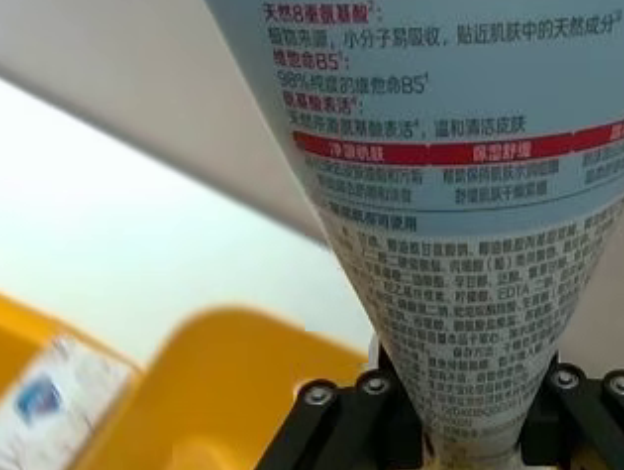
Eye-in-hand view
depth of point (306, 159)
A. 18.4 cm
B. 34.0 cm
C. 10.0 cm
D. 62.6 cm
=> C
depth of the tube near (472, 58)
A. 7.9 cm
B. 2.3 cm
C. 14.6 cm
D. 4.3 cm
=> A
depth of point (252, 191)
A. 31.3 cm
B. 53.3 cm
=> B
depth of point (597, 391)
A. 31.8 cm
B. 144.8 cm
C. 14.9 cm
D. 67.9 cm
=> C
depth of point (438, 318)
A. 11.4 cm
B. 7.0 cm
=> A
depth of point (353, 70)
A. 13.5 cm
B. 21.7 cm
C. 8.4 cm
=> C
